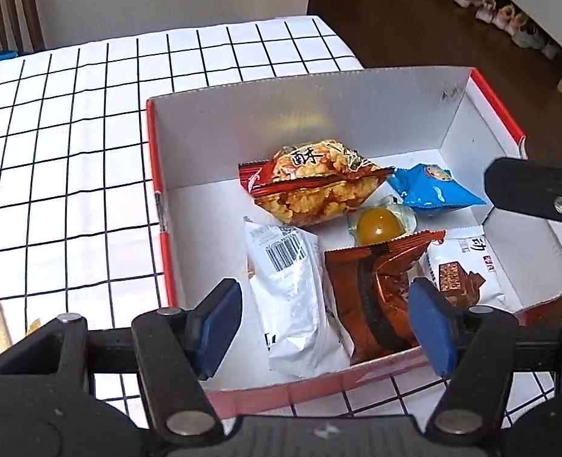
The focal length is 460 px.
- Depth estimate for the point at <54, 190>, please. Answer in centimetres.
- It's about 38.8 centimetres away.
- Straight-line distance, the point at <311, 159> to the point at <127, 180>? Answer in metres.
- Straight line: 0.178 metres.
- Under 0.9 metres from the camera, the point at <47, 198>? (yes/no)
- Yes.
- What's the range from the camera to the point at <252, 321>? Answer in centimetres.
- Approximately 33.7 centimetres.
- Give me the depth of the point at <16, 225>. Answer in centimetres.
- Its depth is about 36.5 centimetres.
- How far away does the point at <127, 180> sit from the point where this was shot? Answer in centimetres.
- Around 40.0 centimetres.
